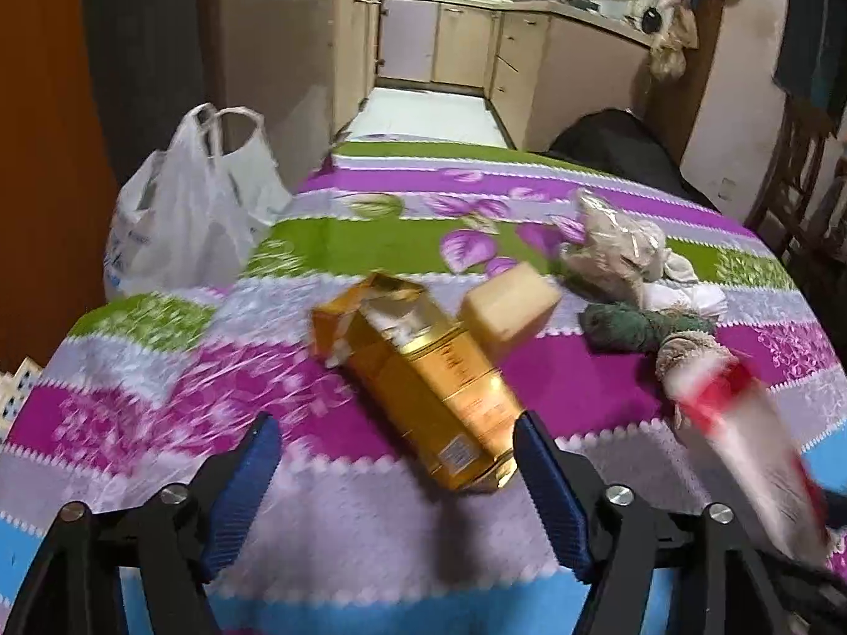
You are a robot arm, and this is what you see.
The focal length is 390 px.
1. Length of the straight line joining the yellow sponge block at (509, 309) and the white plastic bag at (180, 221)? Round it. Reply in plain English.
approx 43 centimeters
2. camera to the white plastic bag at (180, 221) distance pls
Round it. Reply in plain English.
It's roughly 43 centimeters from the lens.
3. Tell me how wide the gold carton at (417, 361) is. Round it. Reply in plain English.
Looks like 5 centimeters.
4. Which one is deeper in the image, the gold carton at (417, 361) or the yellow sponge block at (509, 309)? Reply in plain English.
The yellow sponge block is further away.
